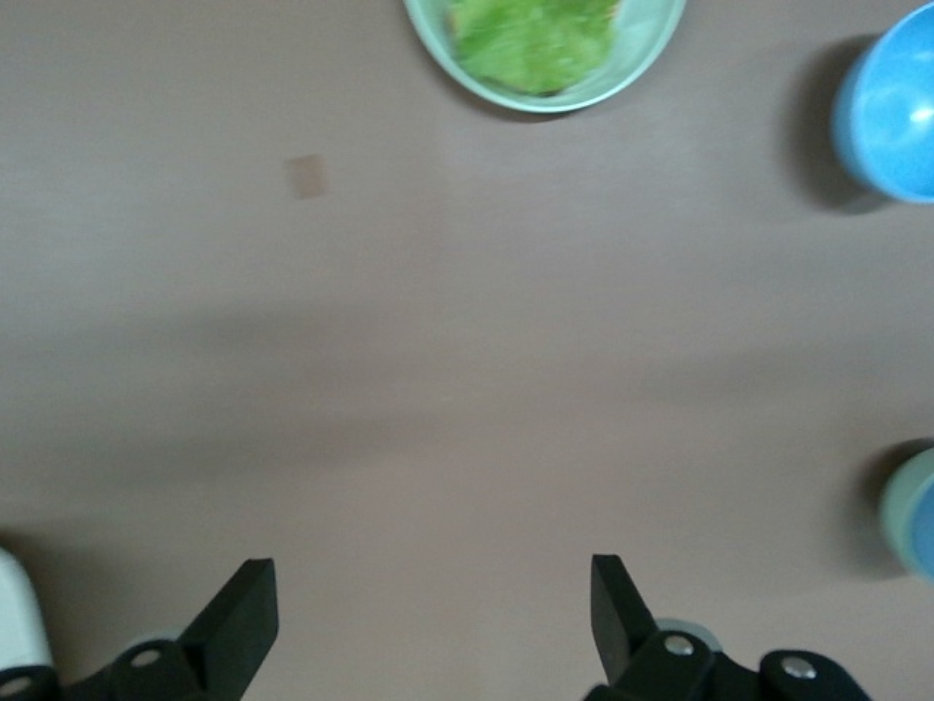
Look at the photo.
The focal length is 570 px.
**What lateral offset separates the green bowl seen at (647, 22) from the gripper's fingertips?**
13.7 cm right.

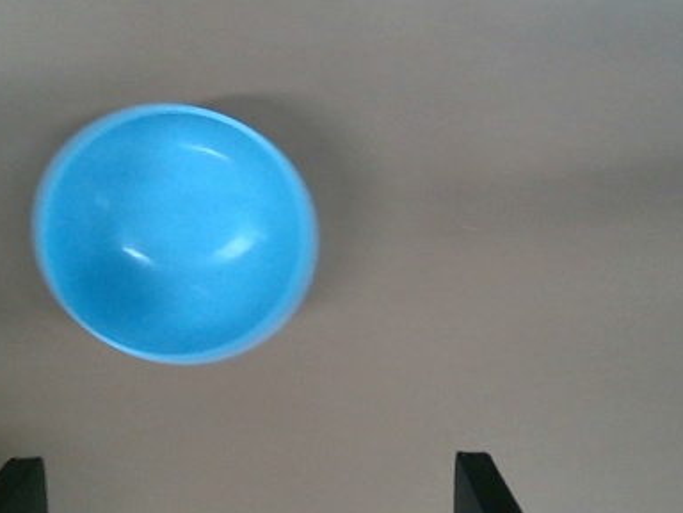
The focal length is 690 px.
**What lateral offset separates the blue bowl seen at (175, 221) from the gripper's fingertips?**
5.8 cm left.

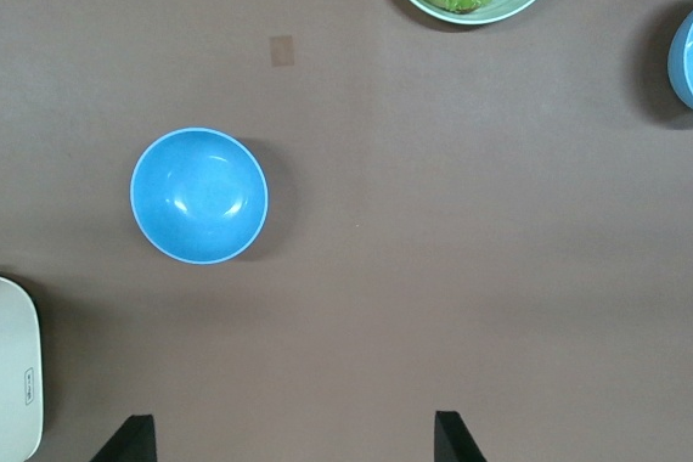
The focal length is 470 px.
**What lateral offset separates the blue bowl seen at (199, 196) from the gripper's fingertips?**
12.8 cm left.

